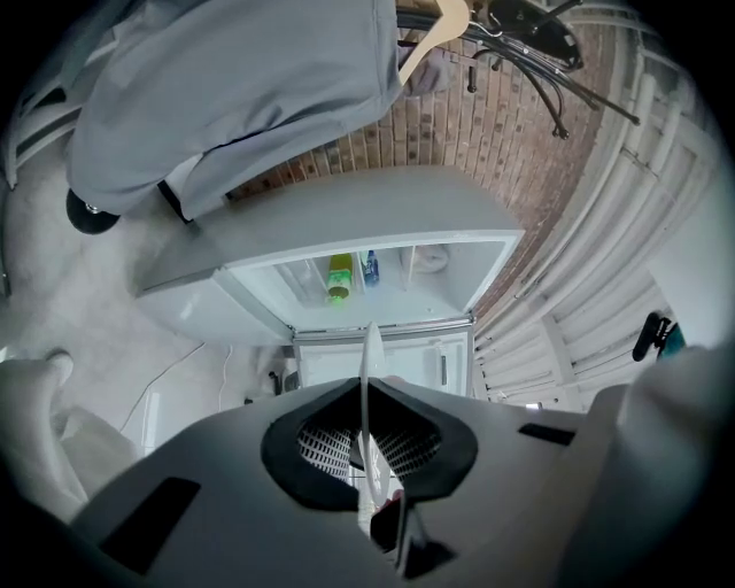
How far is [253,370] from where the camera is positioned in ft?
4.052

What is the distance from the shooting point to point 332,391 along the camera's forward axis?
0.090m

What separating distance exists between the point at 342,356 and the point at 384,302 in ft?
0.977

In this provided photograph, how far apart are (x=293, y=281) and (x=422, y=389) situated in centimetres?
66.9

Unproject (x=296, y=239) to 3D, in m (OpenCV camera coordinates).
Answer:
(-0.162, -0.135, 0.396)

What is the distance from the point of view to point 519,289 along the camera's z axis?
135.7 cm

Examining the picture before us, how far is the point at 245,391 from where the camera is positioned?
110.0 centimetres

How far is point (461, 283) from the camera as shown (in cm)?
65.8

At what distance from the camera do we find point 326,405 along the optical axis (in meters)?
0.074

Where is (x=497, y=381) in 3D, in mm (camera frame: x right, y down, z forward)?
(2147, 1397, 2208)

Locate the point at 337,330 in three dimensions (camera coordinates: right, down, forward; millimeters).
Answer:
(-116, 154, 743)

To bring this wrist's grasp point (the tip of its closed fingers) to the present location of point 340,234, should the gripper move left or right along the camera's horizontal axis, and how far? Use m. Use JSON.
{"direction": "left", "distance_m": 0.061}

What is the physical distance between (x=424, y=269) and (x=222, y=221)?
36.04 inches

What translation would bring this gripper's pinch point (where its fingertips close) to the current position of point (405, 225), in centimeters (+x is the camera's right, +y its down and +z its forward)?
(8.9, -21.3, 26.7)

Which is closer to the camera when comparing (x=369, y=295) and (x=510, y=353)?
(x=369, y=295)

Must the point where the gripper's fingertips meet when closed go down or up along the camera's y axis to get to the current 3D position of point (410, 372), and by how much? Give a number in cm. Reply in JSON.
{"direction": "down", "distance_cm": 27.4}

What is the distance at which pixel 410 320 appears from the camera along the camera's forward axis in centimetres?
72.1

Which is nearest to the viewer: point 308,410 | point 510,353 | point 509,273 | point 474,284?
point 308,410

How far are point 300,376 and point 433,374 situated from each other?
0.573 metres

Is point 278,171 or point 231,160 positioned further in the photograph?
point 278,171

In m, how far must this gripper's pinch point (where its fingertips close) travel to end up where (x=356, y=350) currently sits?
0.611

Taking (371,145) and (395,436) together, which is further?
(371,145)

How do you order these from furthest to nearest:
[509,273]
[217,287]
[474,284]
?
[509,273] → [474,284] → [217,287]

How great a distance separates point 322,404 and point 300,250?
0.366 metres

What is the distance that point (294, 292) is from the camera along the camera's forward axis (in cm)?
72.8

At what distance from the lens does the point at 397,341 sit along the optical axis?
0.684m

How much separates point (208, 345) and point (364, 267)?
3.485 feet
